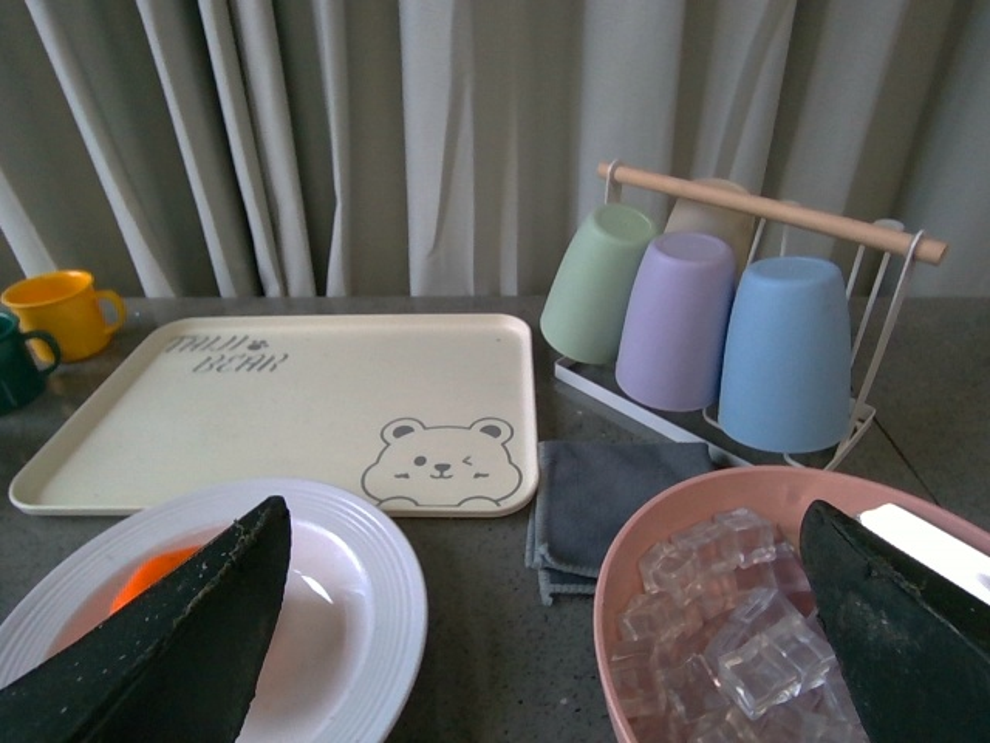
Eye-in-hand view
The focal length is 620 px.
- Sideways move to line up with the rack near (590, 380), please.
- That's 73 mm right.
- In the gripper's frame, where vertically is the plate near (345, 653) compared with the gripper's line of pointing?
- I'd say 220 mm down.
- The grey cloth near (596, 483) sideways from the fingers: how far?
- 60 mm right to line up with the grey cloth.
- I'm aiming for the tray near (407, 410): left or right from here?
- Left for the tray near (407, 410).
- Need to know: does aligning with the plate near (345, 653) require a leftward move of the jaws?
- yes
